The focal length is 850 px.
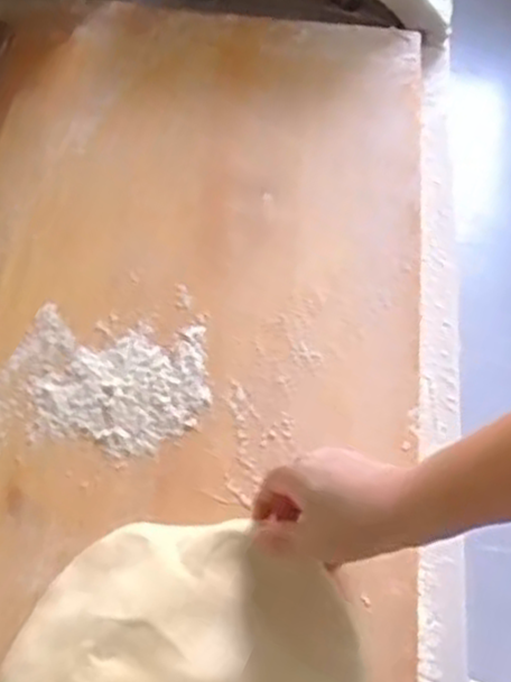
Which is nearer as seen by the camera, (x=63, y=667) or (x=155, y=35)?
(x=63, y=667)

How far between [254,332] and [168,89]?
267 mm

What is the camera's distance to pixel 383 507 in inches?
19.35

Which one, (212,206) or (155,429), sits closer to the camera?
(155,429)

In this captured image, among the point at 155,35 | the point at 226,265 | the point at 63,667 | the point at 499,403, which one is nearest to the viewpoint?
the point at 63,667

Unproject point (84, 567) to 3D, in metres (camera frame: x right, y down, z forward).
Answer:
(-0.113, 0.149, 0.578)

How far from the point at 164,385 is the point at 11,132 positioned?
10.75 inches

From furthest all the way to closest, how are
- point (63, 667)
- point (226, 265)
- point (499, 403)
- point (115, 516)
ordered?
point (499, 403) → point (226, 265) → point (115, 516) → point (63, 667)

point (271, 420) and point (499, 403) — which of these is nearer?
point (271, 420)

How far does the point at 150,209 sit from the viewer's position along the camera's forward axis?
74.4 cm

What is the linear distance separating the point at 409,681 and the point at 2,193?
490mm

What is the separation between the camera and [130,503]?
2.025ft

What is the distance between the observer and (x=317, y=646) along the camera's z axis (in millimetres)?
552

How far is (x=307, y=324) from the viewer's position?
0.683 m

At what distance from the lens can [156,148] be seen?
30.09 inches

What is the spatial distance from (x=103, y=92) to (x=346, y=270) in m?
0.286

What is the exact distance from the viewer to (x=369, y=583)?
23.21 inches

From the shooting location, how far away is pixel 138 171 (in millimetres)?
755

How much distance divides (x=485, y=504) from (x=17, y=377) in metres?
0.370

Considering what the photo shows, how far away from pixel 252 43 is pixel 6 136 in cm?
25.3

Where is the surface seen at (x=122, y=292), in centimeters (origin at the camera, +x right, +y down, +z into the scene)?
(-10.8, -4.0, 69.6)

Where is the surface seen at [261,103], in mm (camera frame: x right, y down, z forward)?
(6, -224, 787)

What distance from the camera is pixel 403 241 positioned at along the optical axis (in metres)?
0.728
